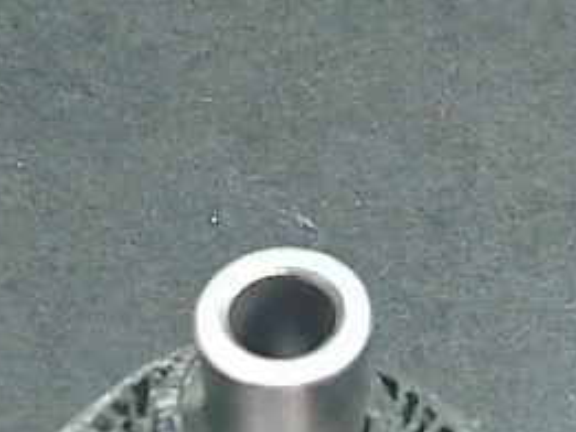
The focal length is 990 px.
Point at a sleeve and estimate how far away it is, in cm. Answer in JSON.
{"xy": [283, 424], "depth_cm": 11.0}
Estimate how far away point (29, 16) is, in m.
0.220
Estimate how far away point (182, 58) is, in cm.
22.3
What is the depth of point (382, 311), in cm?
22.8
